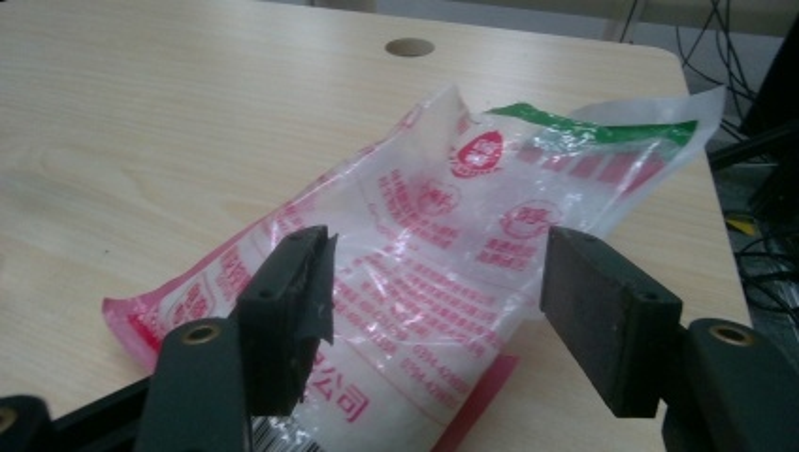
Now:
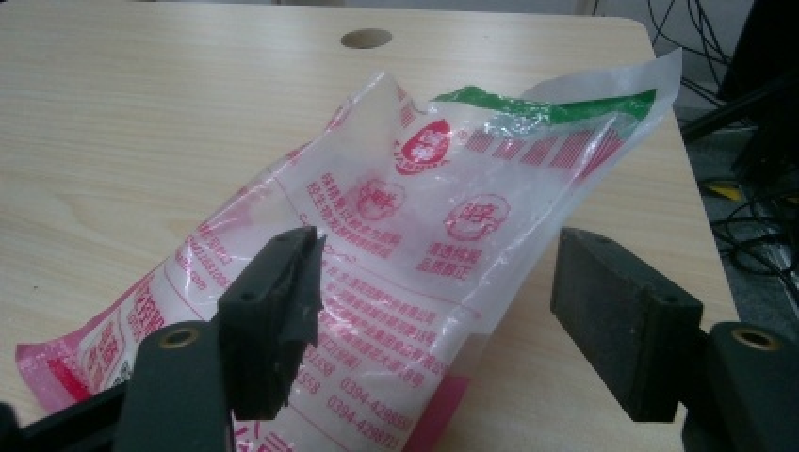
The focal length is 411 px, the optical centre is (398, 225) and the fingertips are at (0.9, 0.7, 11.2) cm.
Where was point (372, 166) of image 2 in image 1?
[430, 167]
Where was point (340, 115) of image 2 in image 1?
[410, 119]
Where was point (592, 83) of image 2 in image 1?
[638, 110]
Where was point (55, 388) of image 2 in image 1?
[136, 340]
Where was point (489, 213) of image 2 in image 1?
[542, 217]
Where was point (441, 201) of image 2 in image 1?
[495, 203]
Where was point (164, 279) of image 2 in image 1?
[253, 248]
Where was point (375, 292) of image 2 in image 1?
[438, 277]
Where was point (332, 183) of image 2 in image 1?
[399, 179]
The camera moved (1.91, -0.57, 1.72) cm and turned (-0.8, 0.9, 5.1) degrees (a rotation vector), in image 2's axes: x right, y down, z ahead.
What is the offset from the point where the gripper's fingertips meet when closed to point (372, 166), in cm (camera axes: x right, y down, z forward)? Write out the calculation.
Same point in image 1: (430, 167)
Lens distortion: small
Without the rotation = (430, 167) rotated by (0.8, -0.9, -5.1) degrees = (418, 159)
Shift in x = 418 - 372 = 46 px
Pixels from centre = 418 - 398 = 20 px
Depth = (focal length · move right - pixels from centre · move ahead) / shift = (411 · 1.91 - 20 · 1.72) / 46 = (785.01 - 34.4) / 46 = 750.61 / 46 = 16.3 cm
Right of the camera = (x - centre x) · depth / focal length = (372 - 398) · 16.3 / 411 = -1.0 cm
Down from the camera = (y - centre y) · depth / focal length = (166 - 225) · 16.3 / 411 = -2.3 cm
Offset = (right, down, depth) - fingertips = (-1.0, -2.3, 16.3) - (0.9, 0.7, 11.2) = (-1.9, -3.0, 5.1) cm
Is that point where the fingertips would close? no
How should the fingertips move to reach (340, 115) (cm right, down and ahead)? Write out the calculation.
Same point in image 1: (410, 119)
Lens distortion: small
Without the rotation = (410, 119) rotated by (0.8, -0.9, -5.1) degrees = (394, 113)
Shift in x = 394 - 340 = 54 px
Pixels from centre = 394 - 398 = -4 px
Depth = (focal length · move right - pixels from centre · move ahead) / shift = (411 · 1.91 - (-4) · 1.72) / 54 = (785.01 - (-6.88)) / 54 = 791.89 / 54 = 14.7 cm
Right of the camera = (x - centre x) · depth / focal length = (340 - 398) · 14.7 / 411 = -2.1 cm
Down from the camera = (y - centre y) · depth / focal length = (115 - 225) · 14.7 / 411 = -3.9 cm
Offset = (right, down, depth) - fingertips = (-2.1, -3.9, 14.7) - (0.9, 0.7, 11.2) = (-3.0, -4.6, 3.5) cm
Is that point where the fingertips would close? no
